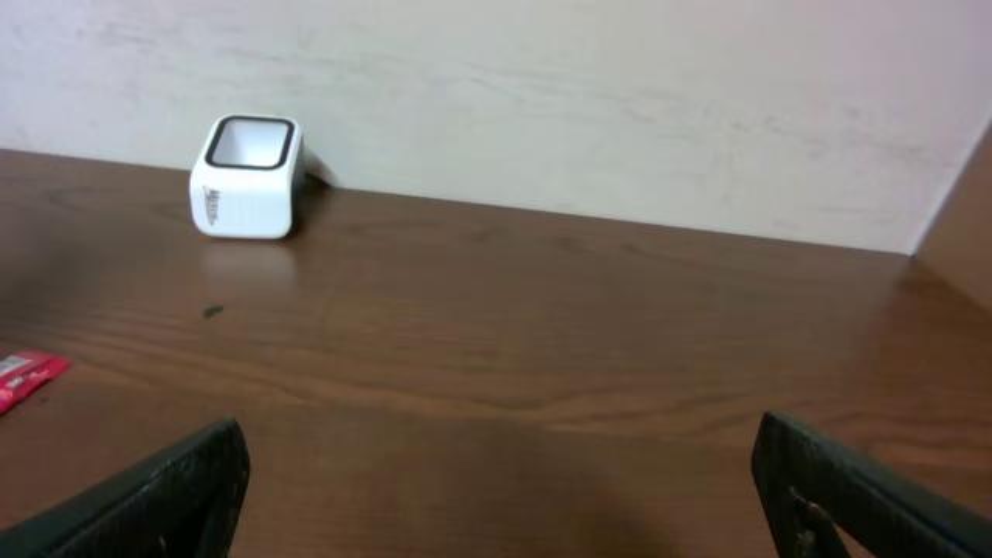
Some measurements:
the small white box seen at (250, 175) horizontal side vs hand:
left
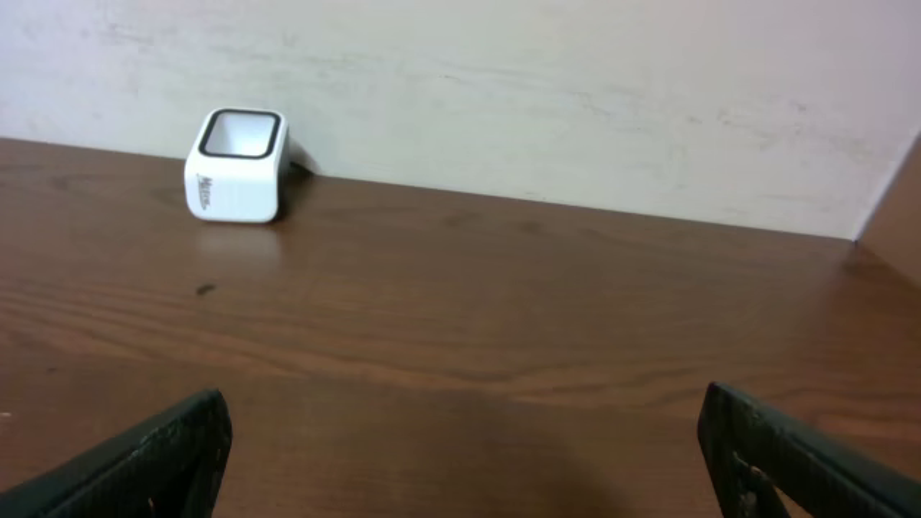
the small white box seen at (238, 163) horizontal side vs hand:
left
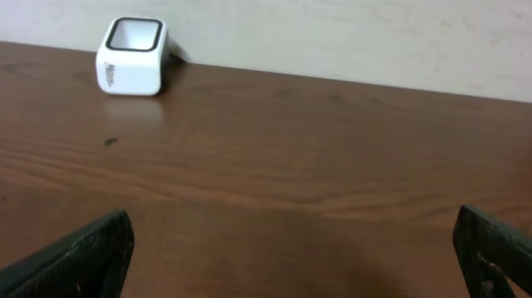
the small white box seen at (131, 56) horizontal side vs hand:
left
